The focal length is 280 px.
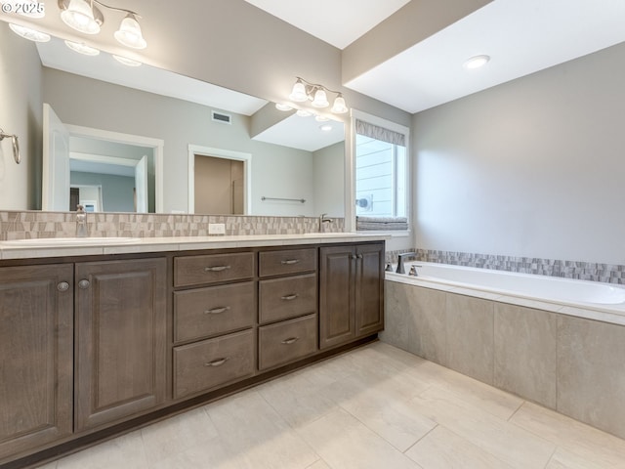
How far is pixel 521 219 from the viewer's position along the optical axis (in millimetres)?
2527

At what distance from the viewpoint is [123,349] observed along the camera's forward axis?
125cm

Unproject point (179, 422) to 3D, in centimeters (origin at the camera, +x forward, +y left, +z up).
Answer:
(143, 68, -96)

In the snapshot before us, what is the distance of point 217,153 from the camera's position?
2002 millimetres

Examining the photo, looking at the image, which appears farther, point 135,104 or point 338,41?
point 338,41

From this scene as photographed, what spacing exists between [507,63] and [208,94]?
238 centimetres

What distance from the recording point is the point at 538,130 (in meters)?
2.40

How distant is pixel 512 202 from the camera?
258cm

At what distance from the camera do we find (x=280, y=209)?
2316mm

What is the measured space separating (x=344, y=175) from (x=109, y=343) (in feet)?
7.13

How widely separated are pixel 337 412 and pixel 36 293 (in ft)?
4.81

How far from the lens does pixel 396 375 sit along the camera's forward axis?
1.89 meters

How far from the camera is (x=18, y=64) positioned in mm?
1366

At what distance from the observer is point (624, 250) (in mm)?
2029

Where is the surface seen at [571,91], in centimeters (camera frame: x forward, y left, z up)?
(222, -206, 114)

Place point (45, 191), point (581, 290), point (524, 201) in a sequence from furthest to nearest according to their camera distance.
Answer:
1. point (524, 201)
2. point (581, 290)
3. point (45, 191)

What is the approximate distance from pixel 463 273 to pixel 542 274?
2.00ft

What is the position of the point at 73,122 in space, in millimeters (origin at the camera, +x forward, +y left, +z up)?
(1538, 1313, 615)

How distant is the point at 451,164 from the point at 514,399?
7.28 ft

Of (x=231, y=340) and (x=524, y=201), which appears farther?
(x=524, y=201)

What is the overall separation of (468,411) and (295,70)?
270 centimetres

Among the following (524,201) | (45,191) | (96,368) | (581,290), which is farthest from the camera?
(524,201)
